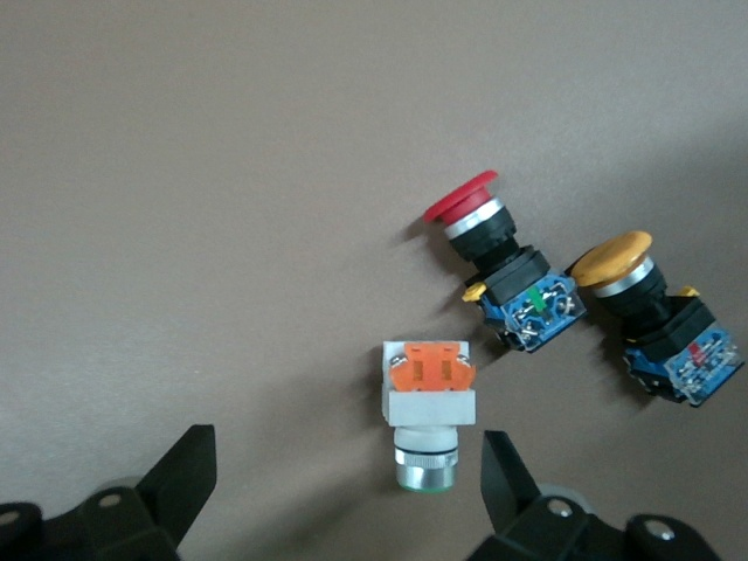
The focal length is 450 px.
In the camera image, if the gripper moves a little to the left, is it moving toward or away from the yellow-capped button at <655, 310>?
away from
Were the wrist camera rolled upside down about its lens axis, would the yellow-capped button at <655, 310> show up to the right or left of the red-capped switch at <501, 253>?
left
Which side of the red-capped switch at <501, 253> do I nudge, right or left, so it ends up closer to the middle of the image?
right
